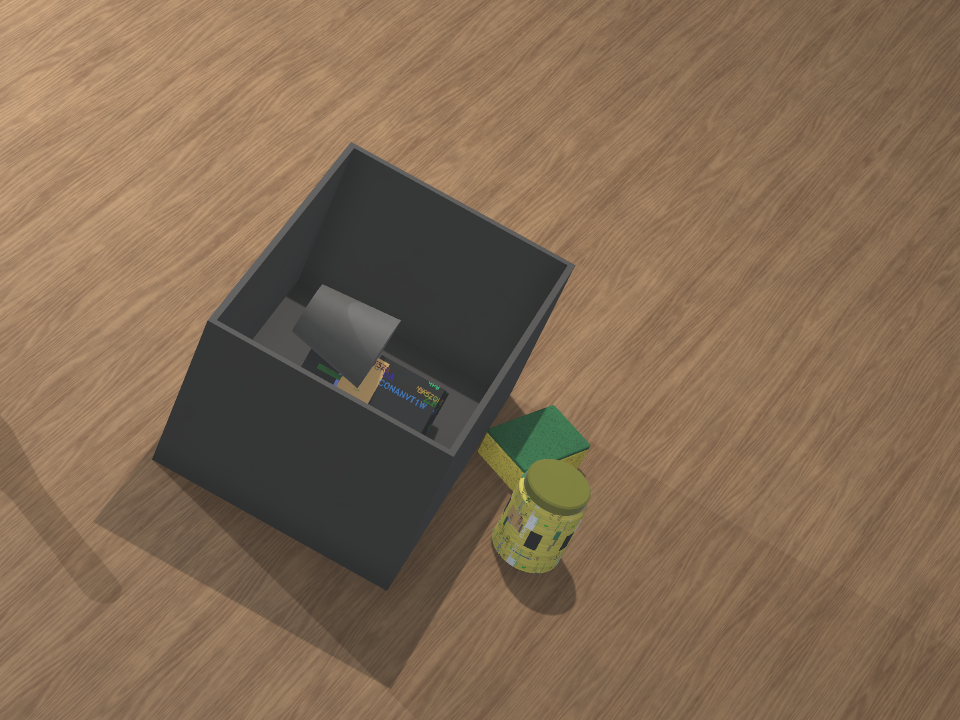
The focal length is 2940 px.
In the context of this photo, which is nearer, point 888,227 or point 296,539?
point 296,539

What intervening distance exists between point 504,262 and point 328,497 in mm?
405

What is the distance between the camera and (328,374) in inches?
132.19

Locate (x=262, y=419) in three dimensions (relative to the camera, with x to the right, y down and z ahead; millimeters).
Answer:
(-235, 64, 3175)

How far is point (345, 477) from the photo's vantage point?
10.427 ft

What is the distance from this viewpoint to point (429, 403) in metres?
3.35

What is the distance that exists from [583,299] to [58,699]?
1035mm

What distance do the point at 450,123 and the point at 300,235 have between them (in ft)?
1.88

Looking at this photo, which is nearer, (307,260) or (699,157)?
(307,260)

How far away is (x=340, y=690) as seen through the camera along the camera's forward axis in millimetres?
3119

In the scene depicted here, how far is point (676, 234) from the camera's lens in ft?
12.82

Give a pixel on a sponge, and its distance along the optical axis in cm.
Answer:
[532, 444], 344.3 cm

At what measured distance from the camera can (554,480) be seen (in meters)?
3.30

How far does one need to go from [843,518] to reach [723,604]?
0.26 metres

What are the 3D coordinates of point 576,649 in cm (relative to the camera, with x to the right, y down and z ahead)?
(10.8, 32.4, 328.6)

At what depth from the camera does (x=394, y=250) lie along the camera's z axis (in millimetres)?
3489

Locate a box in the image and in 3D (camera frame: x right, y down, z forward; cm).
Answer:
(388, 390), at (-10.5, 3.5, 335.4)

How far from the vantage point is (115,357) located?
3362mm

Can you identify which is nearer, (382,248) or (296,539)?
(296,539)
